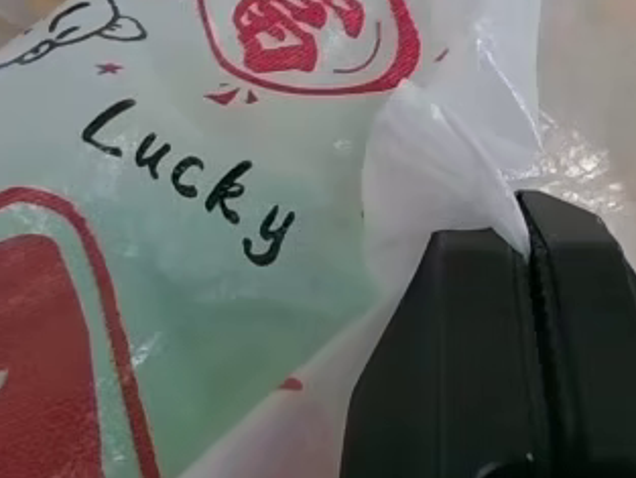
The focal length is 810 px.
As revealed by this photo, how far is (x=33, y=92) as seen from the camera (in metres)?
0.155

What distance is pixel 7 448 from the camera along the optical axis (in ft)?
0.388

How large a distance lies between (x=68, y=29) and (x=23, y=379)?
0.074 metres

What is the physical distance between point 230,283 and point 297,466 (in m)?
0.039

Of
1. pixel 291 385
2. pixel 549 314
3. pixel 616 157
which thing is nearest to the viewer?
pixel 549 314

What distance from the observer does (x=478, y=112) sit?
0.098 metres

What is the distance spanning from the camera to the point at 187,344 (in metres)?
0.122

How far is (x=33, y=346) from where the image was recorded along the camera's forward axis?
127mm

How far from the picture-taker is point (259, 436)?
0.289 ft

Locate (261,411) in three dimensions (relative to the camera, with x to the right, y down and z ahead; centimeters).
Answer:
(-0.6, 1.8, 8.9)

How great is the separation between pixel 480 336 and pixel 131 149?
0.087m

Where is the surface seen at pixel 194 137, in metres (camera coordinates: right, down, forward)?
(-0.020, -0.017, 0.137)

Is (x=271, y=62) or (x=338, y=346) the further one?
(x=271, y=62)

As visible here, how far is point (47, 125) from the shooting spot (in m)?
0.148

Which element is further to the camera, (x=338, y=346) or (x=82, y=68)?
(x=82, y=68)

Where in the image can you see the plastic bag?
[634,66]

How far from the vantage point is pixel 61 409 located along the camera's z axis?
0.120m

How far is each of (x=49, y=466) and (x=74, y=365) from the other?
15mm
